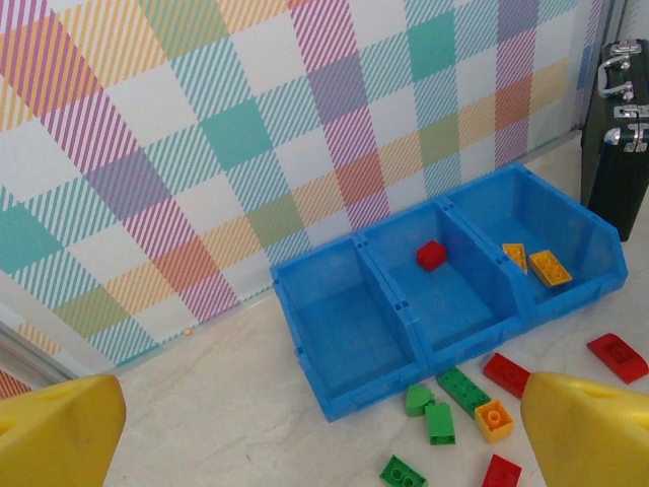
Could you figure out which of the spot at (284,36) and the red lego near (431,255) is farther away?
The red lego near (431,255)
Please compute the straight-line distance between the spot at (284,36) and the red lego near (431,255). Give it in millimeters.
412 mm
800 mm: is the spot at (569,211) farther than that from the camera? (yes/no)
No
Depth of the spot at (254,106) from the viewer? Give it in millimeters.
589 mm
